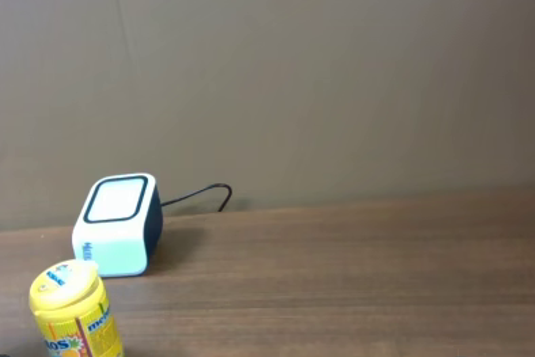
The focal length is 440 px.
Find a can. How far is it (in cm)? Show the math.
Location: (68, 300)
Opposite edges: (44, 338), (111, 311)
Size in the image = √((111 − 44)² + (338 − 311)²) = 72 px
Physical size ≈ 5.3 cm
Distance = focal length × physical size / size in the image = 440 × 5.3 / 72 = 32.4 cm
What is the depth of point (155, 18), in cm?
55.8
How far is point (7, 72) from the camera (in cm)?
61.5
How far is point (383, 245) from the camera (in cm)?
49.6
